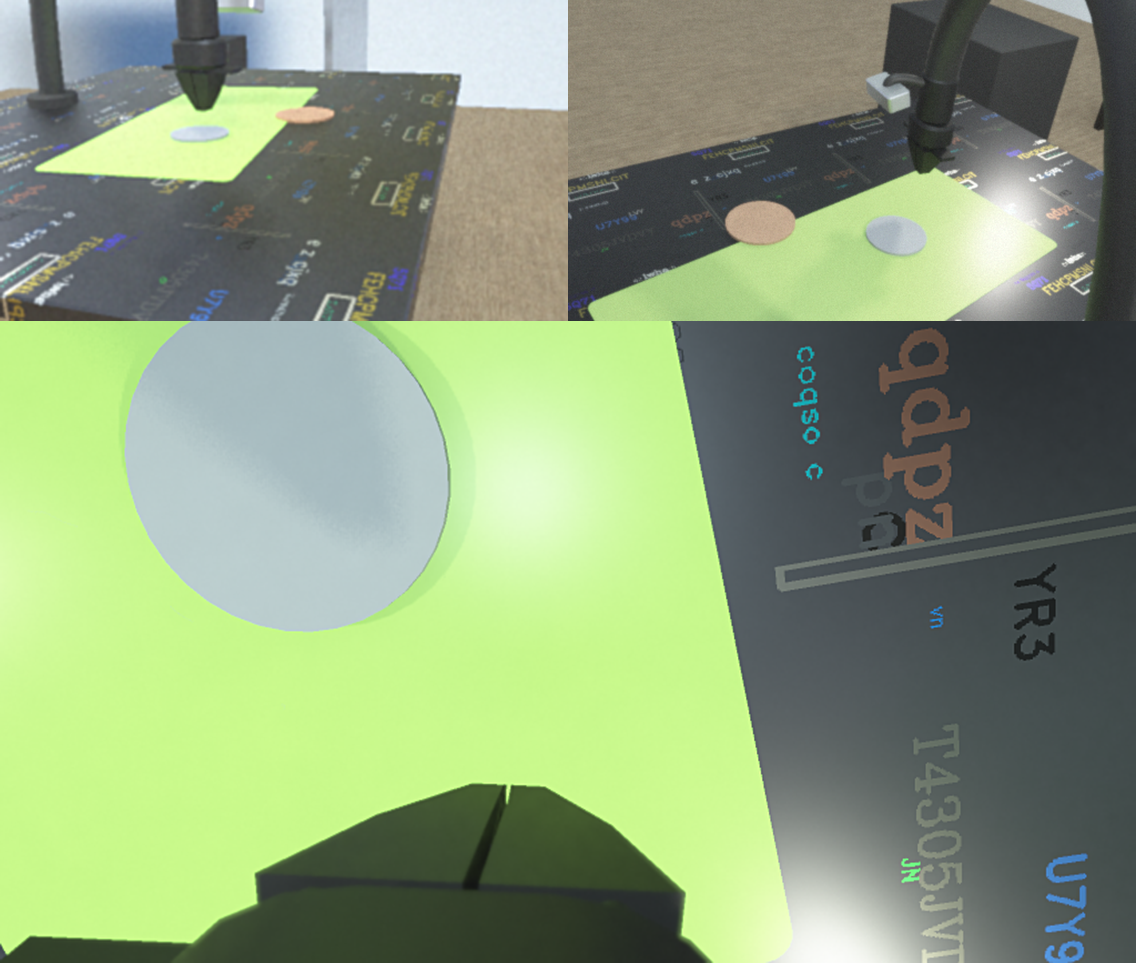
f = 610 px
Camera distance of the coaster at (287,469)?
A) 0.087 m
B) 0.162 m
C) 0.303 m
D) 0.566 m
B
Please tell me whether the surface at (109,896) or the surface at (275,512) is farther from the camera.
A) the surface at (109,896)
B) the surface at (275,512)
A
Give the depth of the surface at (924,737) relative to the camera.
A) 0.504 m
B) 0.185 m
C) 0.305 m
B
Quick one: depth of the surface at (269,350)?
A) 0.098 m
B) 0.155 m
B
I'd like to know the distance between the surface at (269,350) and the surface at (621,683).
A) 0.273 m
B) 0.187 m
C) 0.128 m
C
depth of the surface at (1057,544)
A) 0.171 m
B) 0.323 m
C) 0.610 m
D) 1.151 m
A
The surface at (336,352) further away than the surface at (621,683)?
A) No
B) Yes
A
